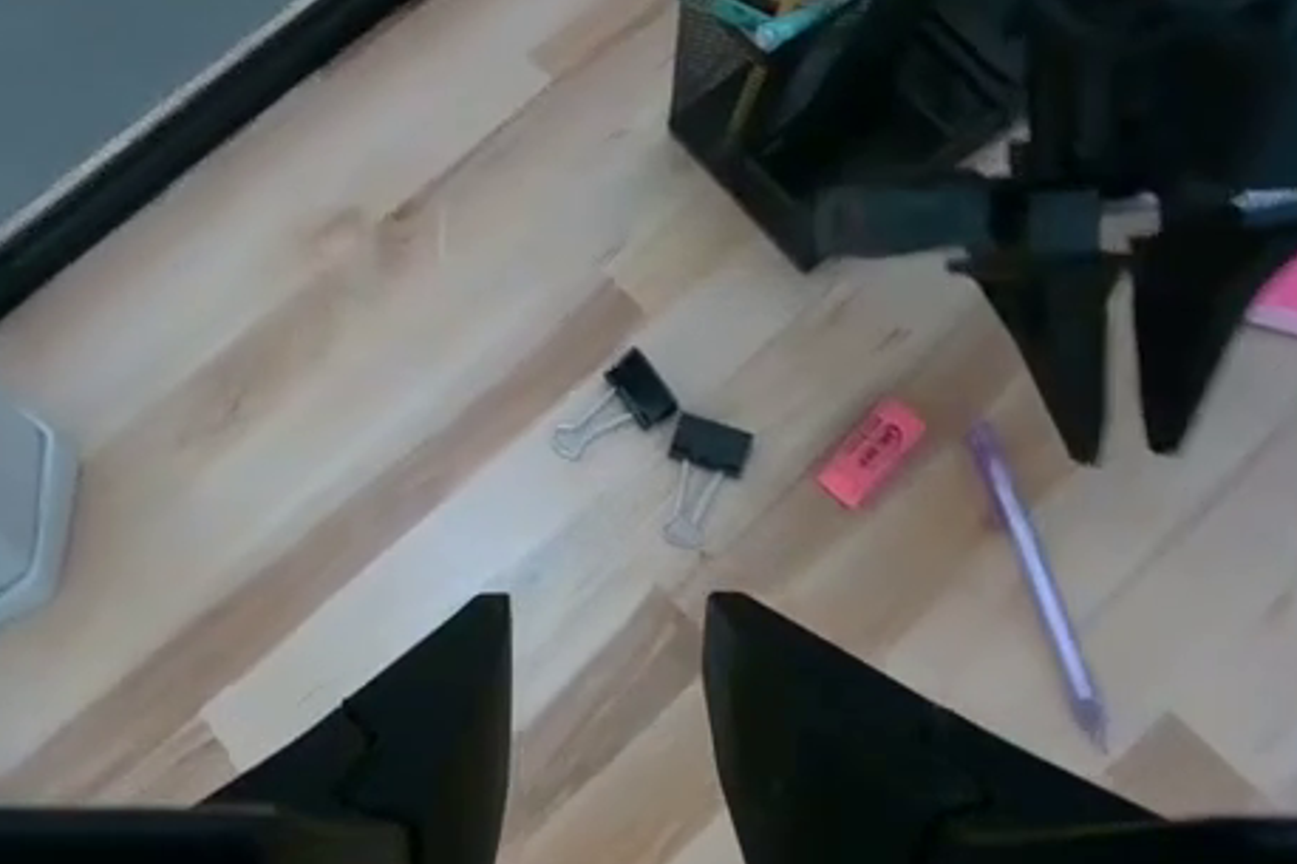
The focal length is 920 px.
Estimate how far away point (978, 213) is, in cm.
25.5
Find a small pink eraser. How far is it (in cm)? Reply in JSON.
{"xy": [865, 451], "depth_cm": 40.2}
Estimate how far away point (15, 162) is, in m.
1.50
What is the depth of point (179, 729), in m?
0.40
